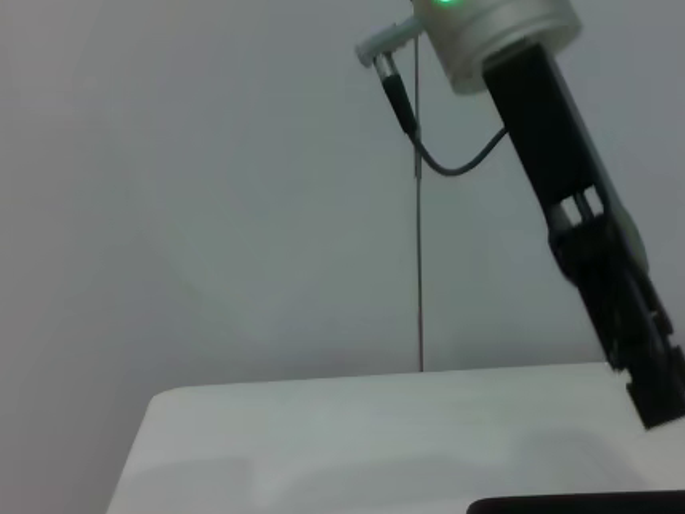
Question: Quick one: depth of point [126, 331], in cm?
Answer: 81.9cm

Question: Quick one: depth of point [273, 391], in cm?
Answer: 77.8cm

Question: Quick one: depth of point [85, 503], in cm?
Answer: 85.4cm

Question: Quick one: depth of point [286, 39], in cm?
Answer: 77.2cm

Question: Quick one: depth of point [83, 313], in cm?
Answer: 81.5cm

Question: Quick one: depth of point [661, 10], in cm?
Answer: 77.9cm

